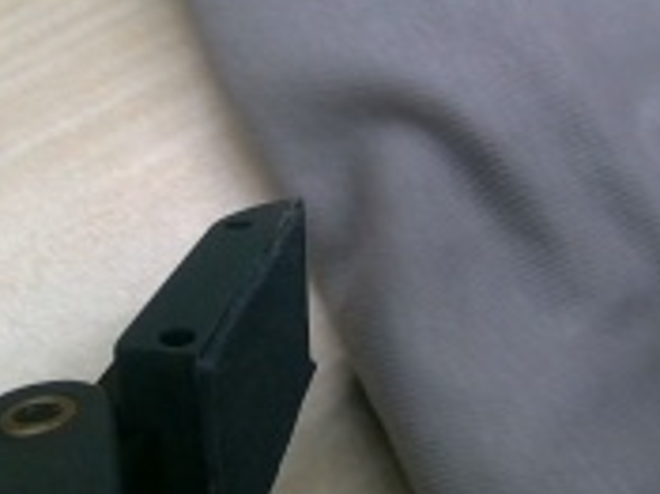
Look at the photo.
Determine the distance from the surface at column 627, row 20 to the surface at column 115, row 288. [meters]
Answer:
Straight line: 0.090m.
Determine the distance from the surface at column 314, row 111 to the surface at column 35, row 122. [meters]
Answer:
Straight line: 0.050m.
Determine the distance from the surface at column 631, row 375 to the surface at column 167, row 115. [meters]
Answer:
Straight line: 0.084m.
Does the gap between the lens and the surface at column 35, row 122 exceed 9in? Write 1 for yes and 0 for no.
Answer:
0
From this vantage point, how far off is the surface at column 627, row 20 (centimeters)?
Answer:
12.6cm.
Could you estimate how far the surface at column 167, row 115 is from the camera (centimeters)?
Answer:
I'd say 13.7cm.
